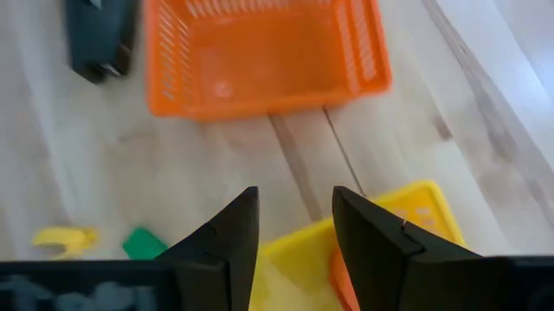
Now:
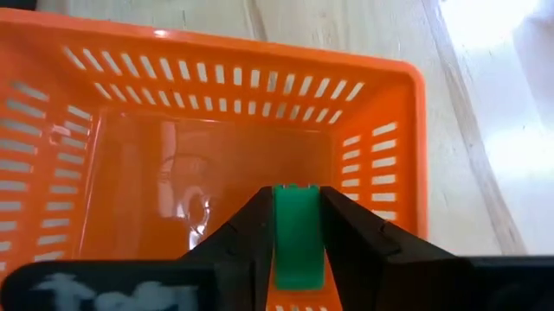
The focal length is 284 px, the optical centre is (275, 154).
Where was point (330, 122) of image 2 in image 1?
[327, 2]
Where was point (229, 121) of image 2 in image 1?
[265, 15]
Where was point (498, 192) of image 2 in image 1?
[449, 24]
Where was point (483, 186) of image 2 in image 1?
[438, 22]
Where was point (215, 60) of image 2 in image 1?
out of view
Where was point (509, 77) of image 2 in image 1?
out of view
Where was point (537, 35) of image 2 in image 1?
out of view
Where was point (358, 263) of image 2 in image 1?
on the gripper
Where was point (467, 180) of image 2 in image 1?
[426, 21]
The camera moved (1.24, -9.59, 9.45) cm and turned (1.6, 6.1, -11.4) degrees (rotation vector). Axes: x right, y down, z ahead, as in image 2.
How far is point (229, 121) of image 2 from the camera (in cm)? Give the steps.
Same point in image 1: (265, 15)
Lens distortion: small
With the camera's turn undone = (265, 15) rotated by (-1.6, -6.1, 11.4) degrees = (262, 22)
Disparity in y = 22 - 121 = -99 px
Pixels from centre = 22 - 154 = -132 px
Depth = (focal length * move down - pixels from centre * move ahead) / disparity = (284 * (-9.59) - (-132) * 9.45) / (-99) = (-2723.56 - (-1247.4)) / (-99) = -1476.16 / (-99) = 14.9 cm
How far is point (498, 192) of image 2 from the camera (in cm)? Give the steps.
Same point in image 1: (449, 24)
Lens distortion: small
With the camera's turn undone = (449, 24) rotated by (-1.6, -6.1, 11.4) degrees = (428, 72)
Disparity in y = 72 - 192 = -120 px
Pixels from centre = 72 - 154 = -82 px
Depth = (focal length * move down - pixels from centre * move ahead) / disparity = (284 * (-9.59) - (-82) * 9.45) / (-120) = (-2723.56 - (-774.9)) / (-120) = -1948.66 / (-120) = 16.2 cm
